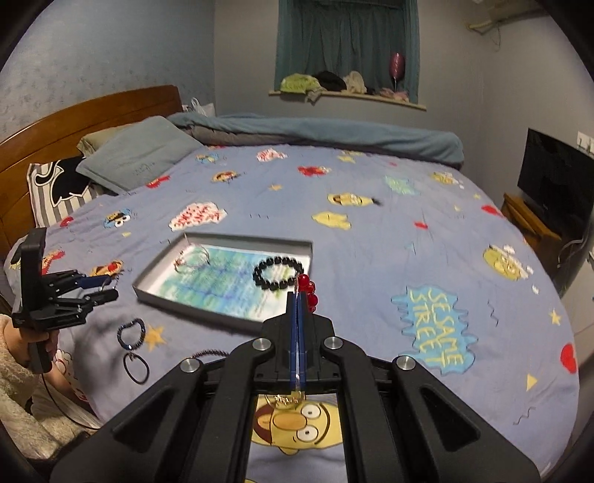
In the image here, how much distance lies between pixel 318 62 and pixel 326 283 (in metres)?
2.871

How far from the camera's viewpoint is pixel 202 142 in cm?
126.1

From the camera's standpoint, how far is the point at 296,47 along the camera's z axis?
72.02 inches

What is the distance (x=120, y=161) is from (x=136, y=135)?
0.817ft

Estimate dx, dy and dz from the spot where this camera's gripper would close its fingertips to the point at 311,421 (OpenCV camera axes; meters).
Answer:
(0.019, 0.161, 0.068)

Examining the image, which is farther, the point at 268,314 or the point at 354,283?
the point at 354,283

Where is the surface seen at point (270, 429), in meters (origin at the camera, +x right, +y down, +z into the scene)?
(-0.026, 0.208, 0.193)

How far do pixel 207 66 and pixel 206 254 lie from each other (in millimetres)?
2450

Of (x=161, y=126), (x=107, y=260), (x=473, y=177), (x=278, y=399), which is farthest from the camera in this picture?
(x=473, y=177)

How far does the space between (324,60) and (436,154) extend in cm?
211.8

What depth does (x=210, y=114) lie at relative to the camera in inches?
74.09

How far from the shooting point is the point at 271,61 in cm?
180.3

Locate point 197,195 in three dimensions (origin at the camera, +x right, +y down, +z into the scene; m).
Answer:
(-0.319, -0.157, 0.697)

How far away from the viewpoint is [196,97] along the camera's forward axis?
1.802m

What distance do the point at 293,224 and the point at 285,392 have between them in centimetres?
48.2

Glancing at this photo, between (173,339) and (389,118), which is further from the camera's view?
(389,118)

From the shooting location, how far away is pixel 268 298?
1.153 ft

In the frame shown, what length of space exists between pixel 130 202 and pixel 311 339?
0.863m

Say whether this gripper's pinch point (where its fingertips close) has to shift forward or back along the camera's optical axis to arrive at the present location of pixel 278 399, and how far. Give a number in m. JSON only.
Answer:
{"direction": "forward", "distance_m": 0.094}

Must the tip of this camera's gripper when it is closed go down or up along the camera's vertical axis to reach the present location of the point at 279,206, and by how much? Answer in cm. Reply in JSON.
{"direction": "up", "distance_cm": 13.9}

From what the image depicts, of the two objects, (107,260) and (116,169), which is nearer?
(107,260)

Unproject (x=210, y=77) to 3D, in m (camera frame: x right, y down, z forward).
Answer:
(-0.914, -1.822, 1.901)

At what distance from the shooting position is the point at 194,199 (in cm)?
68.0

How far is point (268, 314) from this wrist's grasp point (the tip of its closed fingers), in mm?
210

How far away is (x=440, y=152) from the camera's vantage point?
3.138 ft

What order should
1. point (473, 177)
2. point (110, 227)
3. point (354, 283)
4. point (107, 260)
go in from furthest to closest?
point (473, 177) → point (110, 227) → point (107, 260) → point (354, 283)

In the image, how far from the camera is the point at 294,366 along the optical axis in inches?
2.76
